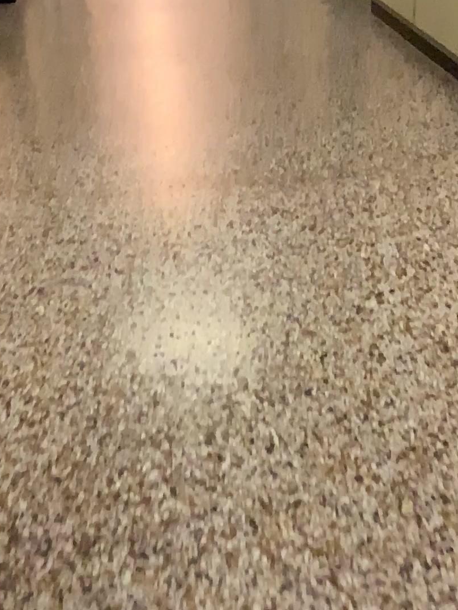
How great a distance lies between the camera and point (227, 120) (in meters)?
4.42

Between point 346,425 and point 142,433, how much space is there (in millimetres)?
505

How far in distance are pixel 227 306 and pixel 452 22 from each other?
264cm

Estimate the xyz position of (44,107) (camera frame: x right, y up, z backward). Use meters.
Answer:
(-0.96, 1.03, -4.70)

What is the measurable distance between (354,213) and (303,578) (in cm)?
184

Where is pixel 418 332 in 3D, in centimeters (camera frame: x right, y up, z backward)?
(55, -8, -262)

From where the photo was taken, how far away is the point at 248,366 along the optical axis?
2487 millimetres

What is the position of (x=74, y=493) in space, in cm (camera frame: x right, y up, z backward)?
(-35, -43, -204)

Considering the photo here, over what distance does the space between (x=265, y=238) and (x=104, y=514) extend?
4.84 ft

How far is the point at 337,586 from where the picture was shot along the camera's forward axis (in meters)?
1.78

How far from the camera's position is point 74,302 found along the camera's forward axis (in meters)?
2.84

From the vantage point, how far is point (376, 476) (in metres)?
2.07

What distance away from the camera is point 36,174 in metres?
3.87

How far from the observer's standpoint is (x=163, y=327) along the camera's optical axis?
2682mm

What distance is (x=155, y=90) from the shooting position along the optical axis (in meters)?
4.87

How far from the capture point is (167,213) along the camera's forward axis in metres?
3.45
